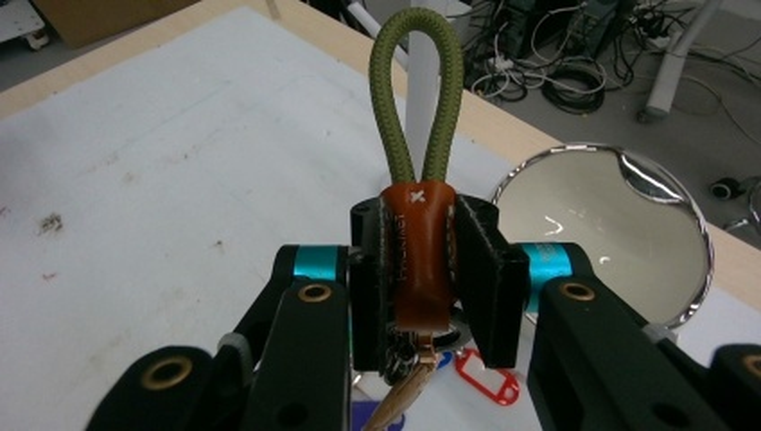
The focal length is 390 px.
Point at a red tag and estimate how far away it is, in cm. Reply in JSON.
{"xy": [496, 381], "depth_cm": 27.3}
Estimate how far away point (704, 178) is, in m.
1.19
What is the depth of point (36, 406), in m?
0.27
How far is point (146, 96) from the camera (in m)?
0.44
